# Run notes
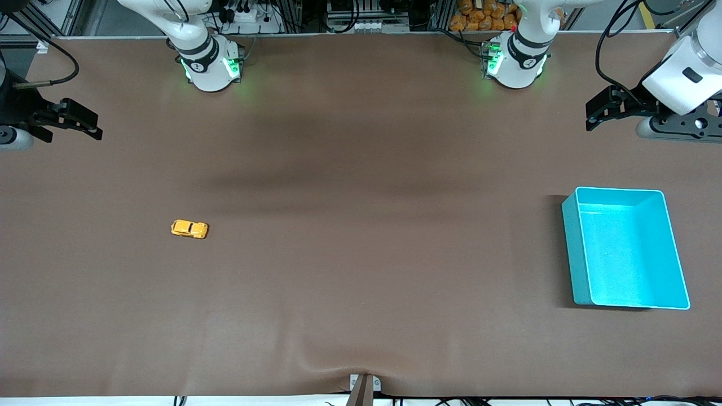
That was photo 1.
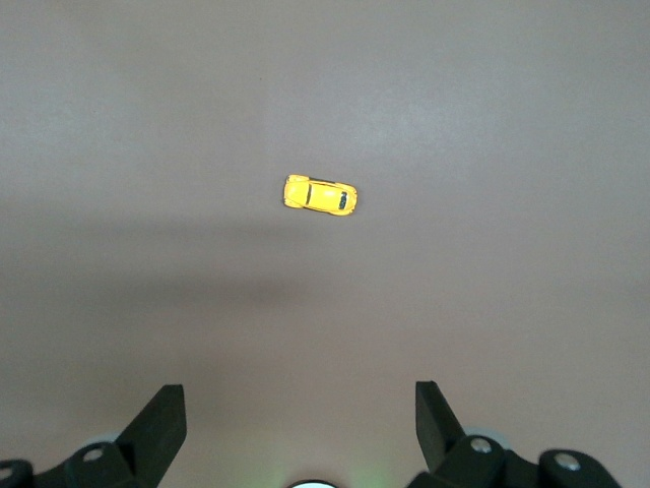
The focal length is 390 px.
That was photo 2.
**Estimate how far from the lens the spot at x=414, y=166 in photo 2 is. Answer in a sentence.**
The spot at x=414, y=166 in photo 2 sits about 0.578 m away.

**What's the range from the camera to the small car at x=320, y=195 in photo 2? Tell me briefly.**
About 0.569 m from the camera.

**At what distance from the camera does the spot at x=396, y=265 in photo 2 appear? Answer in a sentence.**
It's 0.609 m away.

